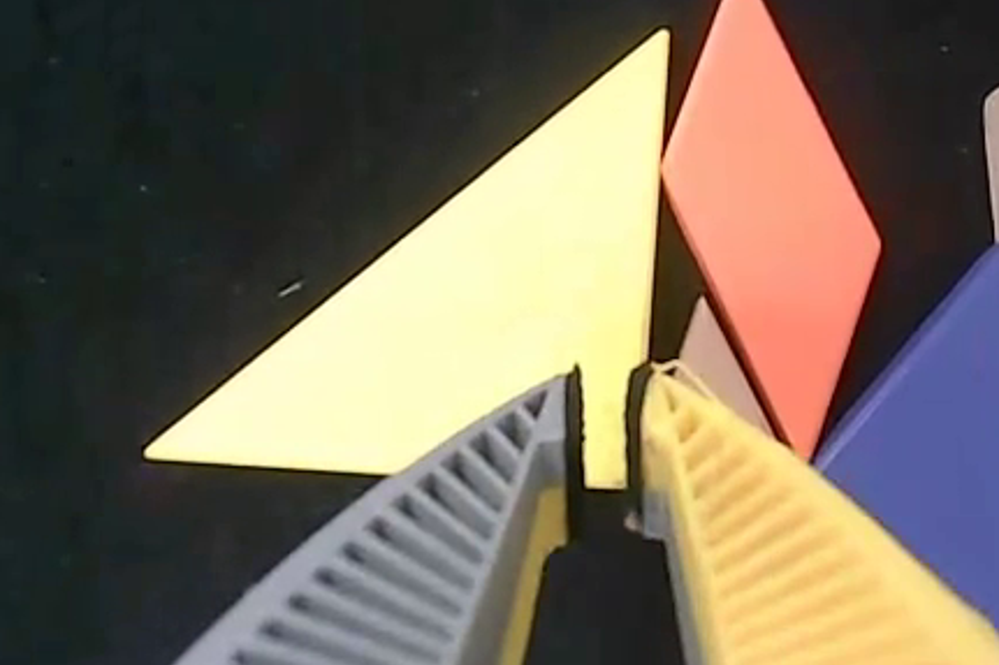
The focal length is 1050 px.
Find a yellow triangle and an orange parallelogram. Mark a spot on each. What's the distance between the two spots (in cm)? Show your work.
Yellow triangle: at (487, 304), depth ~ 15.4 cm
Orange parallelogram: at (770, 212), depth ~ 15.7 cm
Offset across the image ~ 4.4 cm
Depth offset = 15.7 - 15.4 = 0.3 cm
Distance = sqrt(offset across the image**2 + depth offset**2) = sqrt(4.4**2 + 0.3**2) = 4.4 cm
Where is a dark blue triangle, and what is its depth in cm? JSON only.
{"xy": [951, 443], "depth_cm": 15.1}
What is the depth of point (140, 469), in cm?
15.2
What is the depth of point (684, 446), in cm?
11.5
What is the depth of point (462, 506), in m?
0.103
